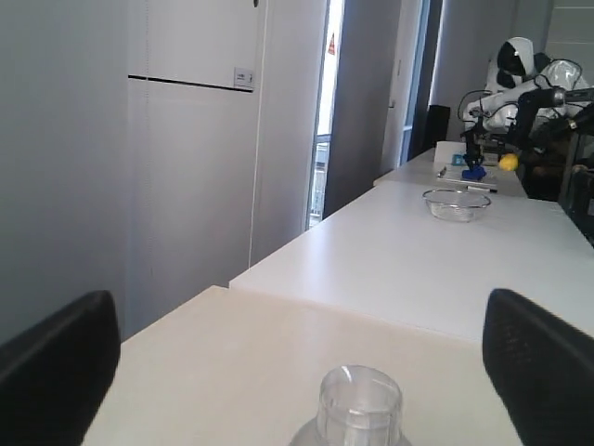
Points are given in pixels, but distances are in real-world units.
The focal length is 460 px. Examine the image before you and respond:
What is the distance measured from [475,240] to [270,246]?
0.986 metres

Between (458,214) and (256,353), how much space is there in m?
0.964

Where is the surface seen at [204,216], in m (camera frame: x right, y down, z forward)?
(-0.306, 0.049, 1.536)

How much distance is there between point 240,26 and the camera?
1.570 metres

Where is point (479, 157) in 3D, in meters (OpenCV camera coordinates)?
(0.911, -0.222, 2.277)

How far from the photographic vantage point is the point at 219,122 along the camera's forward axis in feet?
5.054

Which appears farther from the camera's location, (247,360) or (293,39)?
(293,39)

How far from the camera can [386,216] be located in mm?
1479

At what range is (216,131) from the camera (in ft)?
5.039

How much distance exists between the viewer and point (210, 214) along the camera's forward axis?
1.569m

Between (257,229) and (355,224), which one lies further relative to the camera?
(257,229)

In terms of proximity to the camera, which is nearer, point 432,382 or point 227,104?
point 432,382

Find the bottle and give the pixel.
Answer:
(361, 409)

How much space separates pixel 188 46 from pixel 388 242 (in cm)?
80.2

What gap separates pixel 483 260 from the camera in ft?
3.630

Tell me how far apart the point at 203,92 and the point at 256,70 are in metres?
0.334

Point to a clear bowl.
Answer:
[455, 203]

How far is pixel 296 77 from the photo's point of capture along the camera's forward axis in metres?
2.034

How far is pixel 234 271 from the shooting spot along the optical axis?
5.802ft
